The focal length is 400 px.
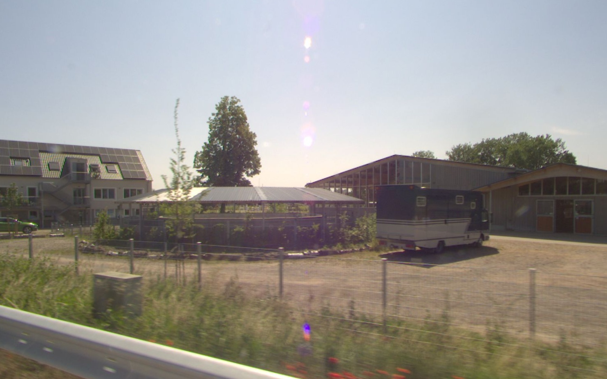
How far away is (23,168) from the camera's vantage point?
48513mm

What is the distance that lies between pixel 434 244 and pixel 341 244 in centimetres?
537

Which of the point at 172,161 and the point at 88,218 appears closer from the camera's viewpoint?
the point at 172,161

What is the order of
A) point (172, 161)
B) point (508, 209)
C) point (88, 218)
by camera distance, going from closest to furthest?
1. point (172, 161)
2. point (508, 209)
3. point (88, 218)

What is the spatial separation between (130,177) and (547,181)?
49.9 meters

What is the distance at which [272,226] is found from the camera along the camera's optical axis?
2639cm

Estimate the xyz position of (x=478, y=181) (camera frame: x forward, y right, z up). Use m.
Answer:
(38.41, 16.71, 0.68)

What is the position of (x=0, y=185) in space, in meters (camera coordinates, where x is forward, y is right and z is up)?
(46.51, -35.08, 0.46)

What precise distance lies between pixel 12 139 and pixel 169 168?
52398mm

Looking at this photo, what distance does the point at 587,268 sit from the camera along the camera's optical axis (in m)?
17.7

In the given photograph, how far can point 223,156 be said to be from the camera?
151ft

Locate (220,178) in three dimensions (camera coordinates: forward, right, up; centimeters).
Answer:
(4525, -930, 113)

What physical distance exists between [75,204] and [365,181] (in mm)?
37881

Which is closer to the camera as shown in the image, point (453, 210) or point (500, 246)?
point (453, 210)

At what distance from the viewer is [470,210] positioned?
79.2 feet

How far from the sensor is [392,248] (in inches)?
930

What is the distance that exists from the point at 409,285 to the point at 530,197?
2617 centimetres

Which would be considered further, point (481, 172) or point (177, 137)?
point (481, 172)

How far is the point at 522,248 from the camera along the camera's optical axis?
83.1 feet

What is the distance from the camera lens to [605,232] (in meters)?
30.6

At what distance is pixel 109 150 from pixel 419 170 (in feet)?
143

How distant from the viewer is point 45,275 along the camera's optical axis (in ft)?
34.0

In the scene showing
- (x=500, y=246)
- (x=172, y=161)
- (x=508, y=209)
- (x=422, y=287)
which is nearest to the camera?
(x=172, y=161)
